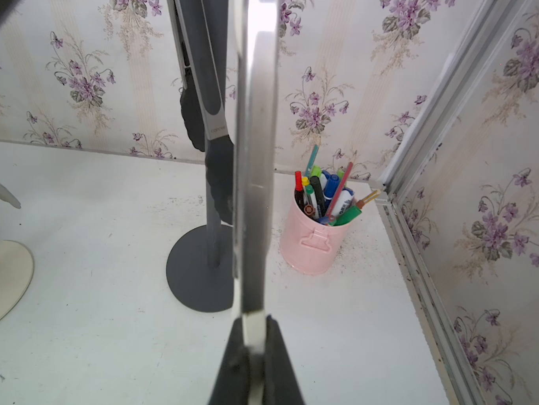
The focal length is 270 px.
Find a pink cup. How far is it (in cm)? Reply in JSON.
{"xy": [311, 241], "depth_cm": 36.8}
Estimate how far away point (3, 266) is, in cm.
37.2
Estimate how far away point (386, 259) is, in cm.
45.6
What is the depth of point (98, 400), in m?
0.289
